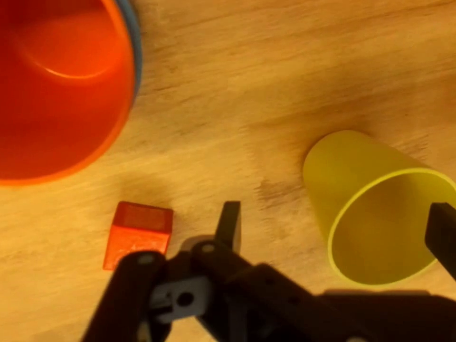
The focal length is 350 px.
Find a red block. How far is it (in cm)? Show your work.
Location: (137, 235)
Edges: (109, 234), (168, 245)
Size in pixels = sqrt((168 - 109)^2 + (245 - 234)^2) = 60 px
True size ≈ 3.6 cm
Distance = focal length * true size / size in pixels = 350 * 3.6 / 60 = 21.0 cm
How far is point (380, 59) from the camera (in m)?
0.226
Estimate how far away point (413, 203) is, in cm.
21.4
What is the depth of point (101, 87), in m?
0.176
